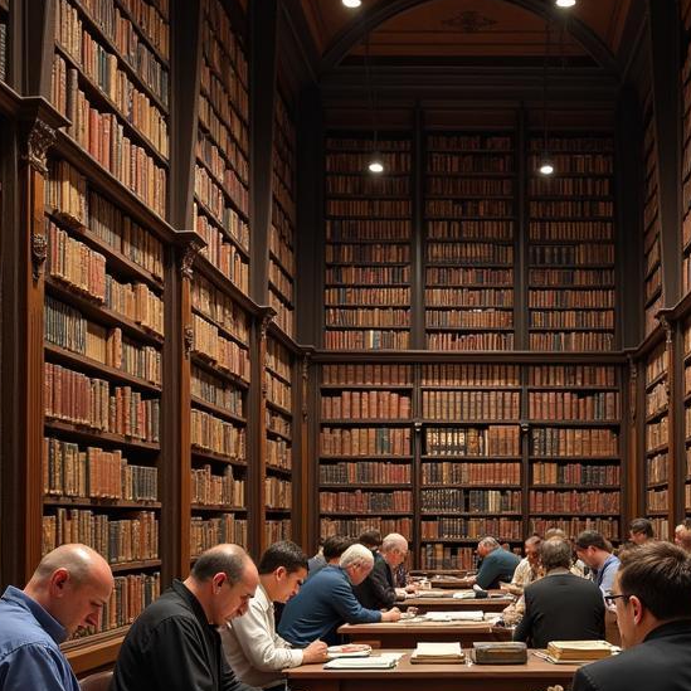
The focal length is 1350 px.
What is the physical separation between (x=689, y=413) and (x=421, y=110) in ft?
15.9

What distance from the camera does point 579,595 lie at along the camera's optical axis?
628cm

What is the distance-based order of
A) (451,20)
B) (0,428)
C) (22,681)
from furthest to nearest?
(451,20)
(0,428)
(22,681)

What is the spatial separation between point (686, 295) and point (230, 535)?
12.8 feet

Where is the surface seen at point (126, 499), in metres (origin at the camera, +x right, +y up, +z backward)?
(-1.18, -0.83, -7.44)

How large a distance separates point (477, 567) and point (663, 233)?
13.3ft

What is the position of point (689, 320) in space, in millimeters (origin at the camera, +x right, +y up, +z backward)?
(2731, 200, -10580)

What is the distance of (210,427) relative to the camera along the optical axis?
9.63m

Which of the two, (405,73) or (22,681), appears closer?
(22,681)

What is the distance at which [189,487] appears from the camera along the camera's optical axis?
846 centimetres

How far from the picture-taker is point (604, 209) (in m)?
13.6

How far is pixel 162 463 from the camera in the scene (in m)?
8.22

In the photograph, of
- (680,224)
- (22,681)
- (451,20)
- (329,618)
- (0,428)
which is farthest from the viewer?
(451,20)

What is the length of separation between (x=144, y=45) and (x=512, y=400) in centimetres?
658

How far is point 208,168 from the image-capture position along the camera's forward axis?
31.7 feet

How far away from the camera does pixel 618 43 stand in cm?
1288

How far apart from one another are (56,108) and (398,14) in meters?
7.29

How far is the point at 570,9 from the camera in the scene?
12.5m

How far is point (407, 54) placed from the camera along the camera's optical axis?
13.6m

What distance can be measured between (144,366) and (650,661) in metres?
5.69

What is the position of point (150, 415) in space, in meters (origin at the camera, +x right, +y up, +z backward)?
(-1.14, -0.41, -8.03)

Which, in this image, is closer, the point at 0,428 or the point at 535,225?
the point at 0,428

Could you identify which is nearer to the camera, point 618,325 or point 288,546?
point 288,546
